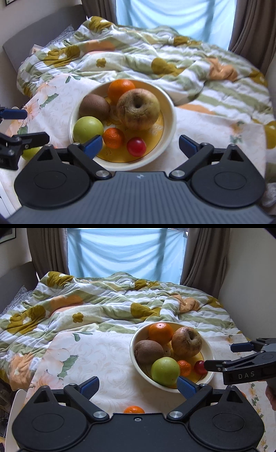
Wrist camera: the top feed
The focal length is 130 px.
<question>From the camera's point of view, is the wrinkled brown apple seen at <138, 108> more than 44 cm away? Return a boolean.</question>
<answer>false</answer>
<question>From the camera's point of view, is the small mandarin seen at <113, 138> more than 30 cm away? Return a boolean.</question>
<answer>false</answer>
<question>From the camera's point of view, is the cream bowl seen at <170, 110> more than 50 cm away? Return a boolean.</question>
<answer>false</answer>
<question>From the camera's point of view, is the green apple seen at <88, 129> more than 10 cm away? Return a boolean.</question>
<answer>true</answer>
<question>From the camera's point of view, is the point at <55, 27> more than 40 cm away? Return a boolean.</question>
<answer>true</answer>
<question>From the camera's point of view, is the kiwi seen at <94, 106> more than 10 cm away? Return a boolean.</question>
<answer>true</answer>
